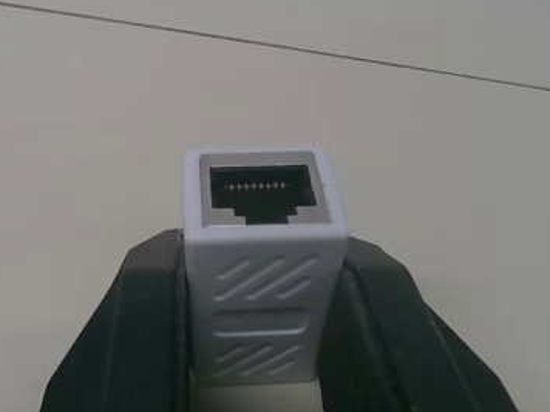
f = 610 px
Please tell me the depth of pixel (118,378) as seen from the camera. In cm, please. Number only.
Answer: 6.2
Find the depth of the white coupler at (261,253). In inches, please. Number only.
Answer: 3.1
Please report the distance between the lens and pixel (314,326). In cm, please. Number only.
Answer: 8.7
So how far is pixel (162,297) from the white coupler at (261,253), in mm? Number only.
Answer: 14
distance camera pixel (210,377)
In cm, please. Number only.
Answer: 9.3
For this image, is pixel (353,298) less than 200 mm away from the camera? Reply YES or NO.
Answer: YES
